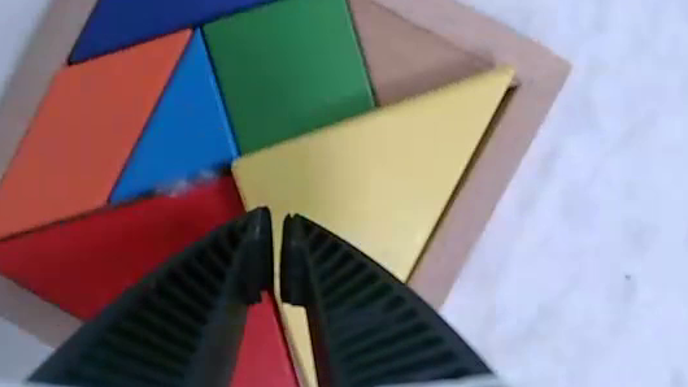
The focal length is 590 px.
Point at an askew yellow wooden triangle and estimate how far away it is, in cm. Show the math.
Position in the image: (392, 178)
Endpoints: (369, 113), (419, 254)
Size in the image = √((419 - 369)² + (254 - 113)²) = 150 px
Real size ≈ 3.7 cm
Depth = focal length · real size / size in the image = 590 · 3.7 / 150 = 14.6 cm
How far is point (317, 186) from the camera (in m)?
0.144
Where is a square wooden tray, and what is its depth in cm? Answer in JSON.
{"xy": [405, 53], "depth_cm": 14.5}
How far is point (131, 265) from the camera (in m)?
0.145
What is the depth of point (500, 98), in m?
0.144
